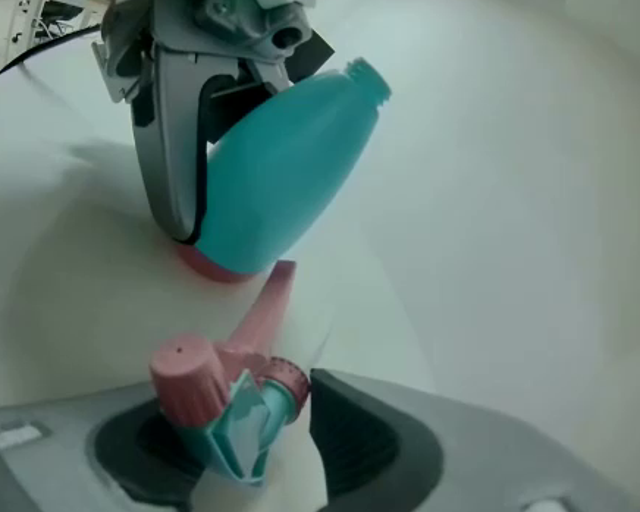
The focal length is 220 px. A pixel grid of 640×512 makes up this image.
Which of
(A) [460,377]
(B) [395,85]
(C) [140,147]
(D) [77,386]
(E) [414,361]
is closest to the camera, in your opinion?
(D) [77,386]

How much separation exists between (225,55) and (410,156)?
3.829 feet

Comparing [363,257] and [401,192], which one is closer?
[363,257]

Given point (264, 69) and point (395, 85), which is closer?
point (264, 69)

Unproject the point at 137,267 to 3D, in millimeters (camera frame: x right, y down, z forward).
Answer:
(-96, 6, 92)

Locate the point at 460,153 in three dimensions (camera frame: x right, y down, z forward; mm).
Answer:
(664, -461, 936)

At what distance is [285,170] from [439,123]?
1287 millimetres

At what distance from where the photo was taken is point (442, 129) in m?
1.00

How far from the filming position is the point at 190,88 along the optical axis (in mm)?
72

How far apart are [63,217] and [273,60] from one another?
159 millimetres

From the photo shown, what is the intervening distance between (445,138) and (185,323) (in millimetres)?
1276

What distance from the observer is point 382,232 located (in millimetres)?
1090

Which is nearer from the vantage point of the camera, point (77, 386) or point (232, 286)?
point (77, 386)

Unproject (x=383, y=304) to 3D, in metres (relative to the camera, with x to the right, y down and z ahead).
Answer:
(0.104, 0.077, 0.358)

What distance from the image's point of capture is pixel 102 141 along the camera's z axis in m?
0.10

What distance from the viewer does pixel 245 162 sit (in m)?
0.10

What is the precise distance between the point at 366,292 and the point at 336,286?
0.08 meters

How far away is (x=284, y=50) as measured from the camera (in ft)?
0.35

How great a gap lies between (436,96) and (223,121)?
1.40 meters

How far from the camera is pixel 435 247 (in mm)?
928

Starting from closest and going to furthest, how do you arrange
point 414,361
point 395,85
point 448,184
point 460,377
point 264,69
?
1. point 264,69
2. point 414,361
3. point 460,377
4. point 448,184
5. point 395,85

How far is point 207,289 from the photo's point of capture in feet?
0.39

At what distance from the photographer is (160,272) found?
10.2 cm
